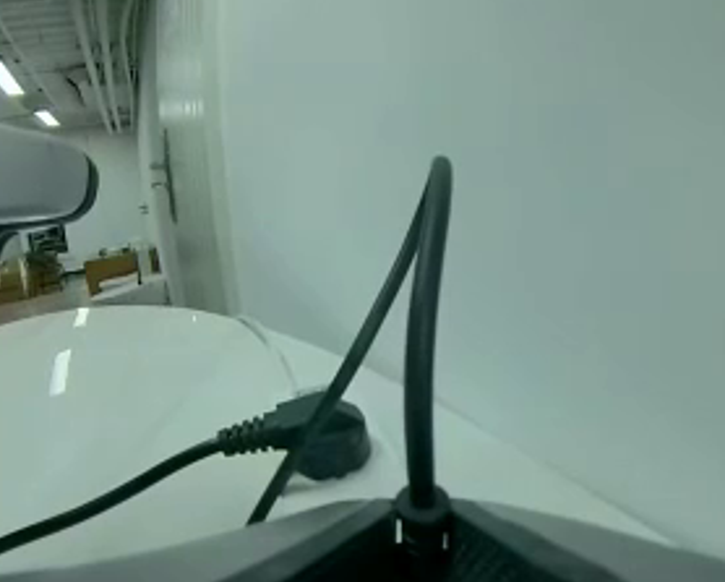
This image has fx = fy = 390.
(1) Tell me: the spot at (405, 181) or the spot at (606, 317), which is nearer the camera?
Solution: spot at (606, 317)
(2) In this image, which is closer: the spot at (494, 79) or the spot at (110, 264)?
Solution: spot at (494, 79)
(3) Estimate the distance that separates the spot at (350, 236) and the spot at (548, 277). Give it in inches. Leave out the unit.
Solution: 6.5
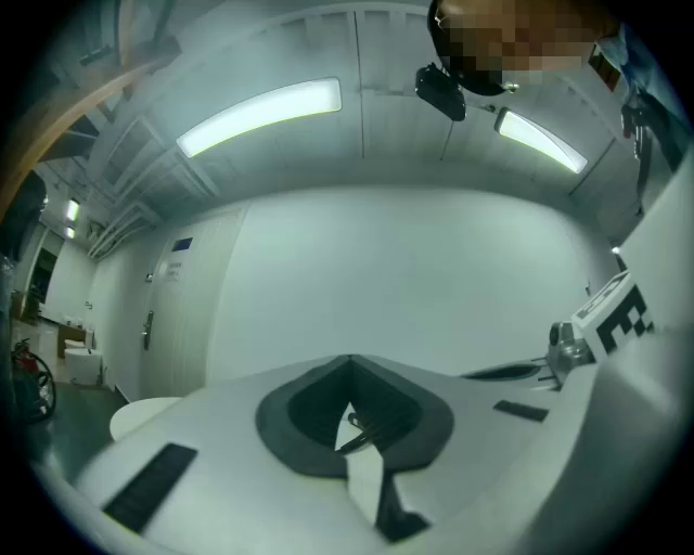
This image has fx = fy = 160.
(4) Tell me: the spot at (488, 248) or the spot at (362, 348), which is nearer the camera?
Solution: spot at (362, 348)
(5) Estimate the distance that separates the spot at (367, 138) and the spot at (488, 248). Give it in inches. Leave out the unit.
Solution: 40.0
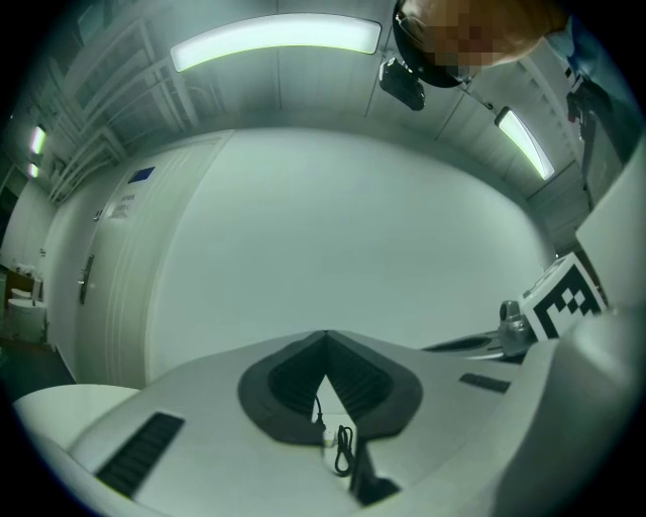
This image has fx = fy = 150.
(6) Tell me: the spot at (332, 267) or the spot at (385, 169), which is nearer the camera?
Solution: spot at (332, 267)
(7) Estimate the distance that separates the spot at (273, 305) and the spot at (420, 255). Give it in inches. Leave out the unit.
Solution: 19.8
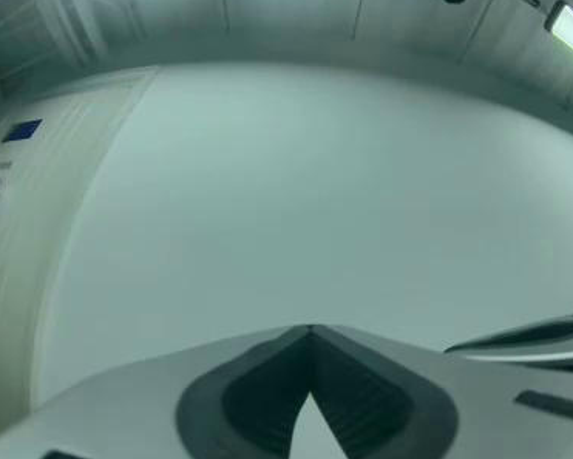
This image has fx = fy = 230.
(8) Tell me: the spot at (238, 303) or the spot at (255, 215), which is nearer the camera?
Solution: spot at (238, 303)
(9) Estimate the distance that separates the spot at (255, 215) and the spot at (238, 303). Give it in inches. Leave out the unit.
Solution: 7.0
